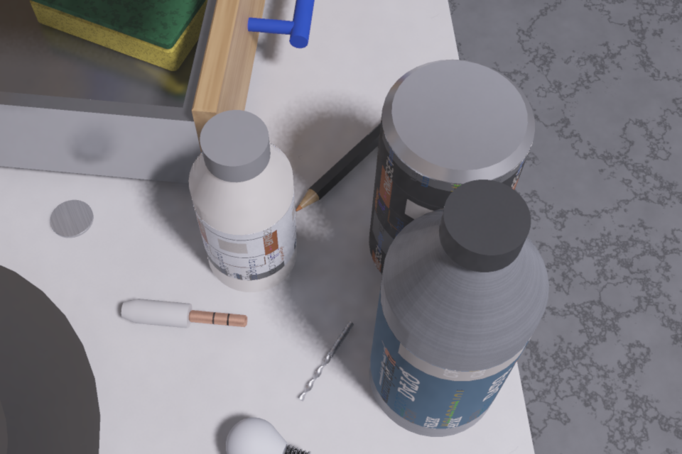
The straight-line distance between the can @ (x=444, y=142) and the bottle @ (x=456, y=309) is eight centimetres.
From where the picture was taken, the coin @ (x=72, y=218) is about forty-seven centimetres away.
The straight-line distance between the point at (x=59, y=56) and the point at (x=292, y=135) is fifteen centimetres.
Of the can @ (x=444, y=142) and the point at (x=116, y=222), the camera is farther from the point at (x=116, y=222).
